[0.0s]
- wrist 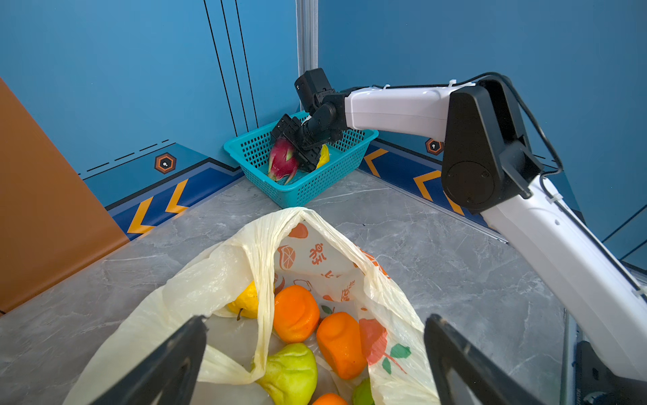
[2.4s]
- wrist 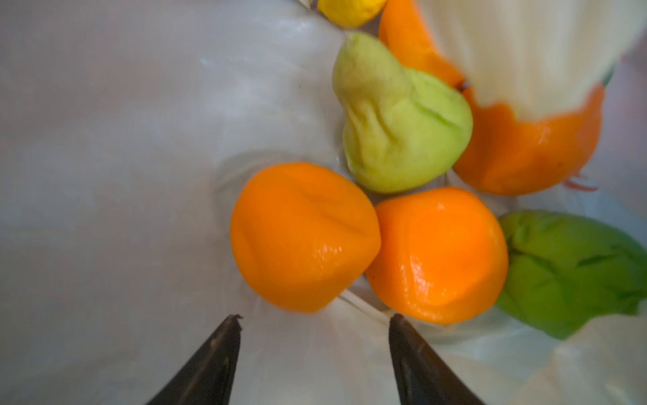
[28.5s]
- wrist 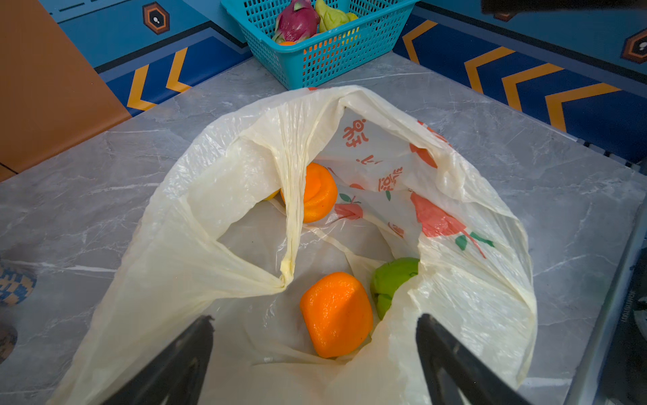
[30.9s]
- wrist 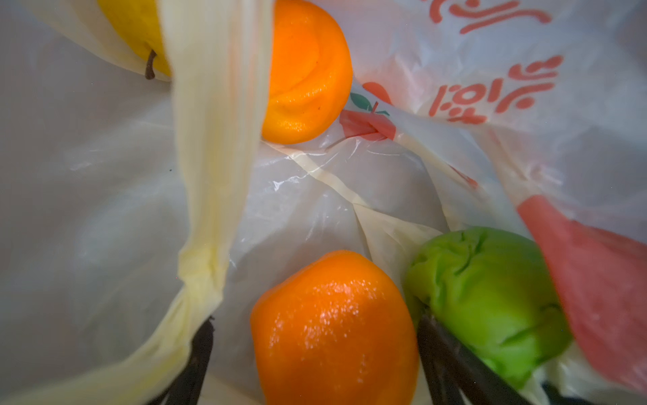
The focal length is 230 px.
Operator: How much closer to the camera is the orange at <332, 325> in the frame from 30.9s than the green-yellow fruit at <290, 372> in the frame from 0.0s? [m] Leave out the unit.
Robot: 0.186
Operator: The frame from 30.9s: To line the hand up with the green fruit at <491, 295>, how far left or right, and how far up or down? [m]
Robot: 0.069 to the right and 0.017 up
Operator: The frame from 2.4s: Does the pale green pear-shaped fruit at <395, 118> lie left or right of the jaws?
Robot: right
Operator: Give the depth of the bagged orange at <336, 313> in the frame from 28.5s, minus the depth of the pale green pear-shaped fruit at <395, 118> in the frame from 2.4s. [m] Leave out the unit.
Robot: 0.103
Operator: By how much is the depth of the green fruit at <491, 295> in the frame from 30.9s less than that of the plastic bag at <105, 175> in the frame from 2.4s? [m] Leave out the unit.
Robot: 0.067
